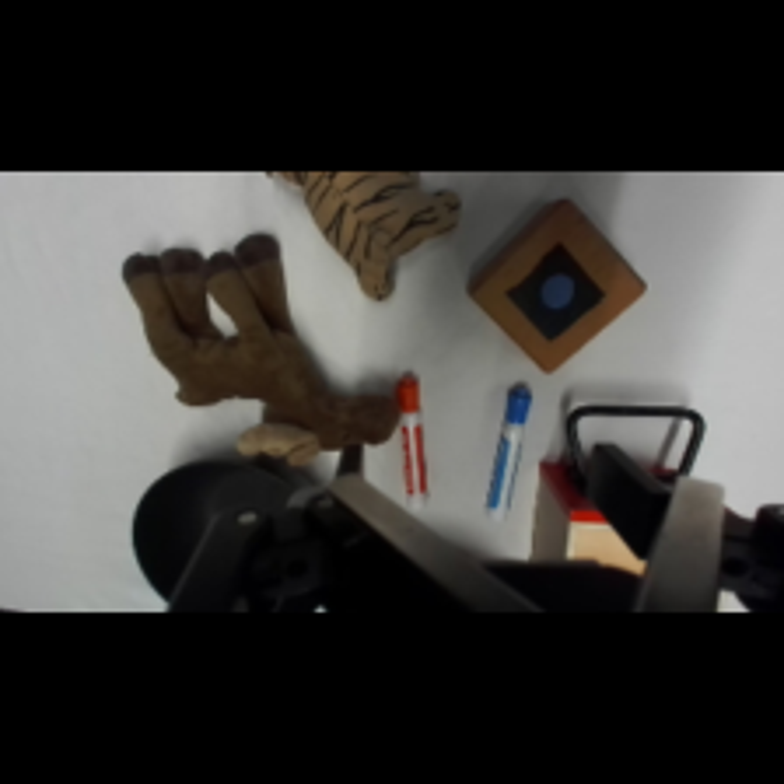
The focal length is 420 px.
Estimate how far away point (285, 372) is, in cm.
32.2
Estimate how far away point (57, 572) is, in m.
0.472
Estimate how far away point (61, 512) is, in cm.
44.4
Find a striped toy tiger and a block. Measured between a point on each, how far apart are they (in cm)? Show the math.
Striped toy tiger: at (372, 218), depth ~ 25.5 cm
Block: at (558, 281), depth ~ 29.6 cm
Difference in the image plane ~ 13.0 cm
Depth difference = 29.6 - 25.5 = 4.1 cm
Distance = sqrt(difference in the image plane**2 + depth difference**2) = sqrt(13.0**2 + 4.1**2) = 13.6 cm
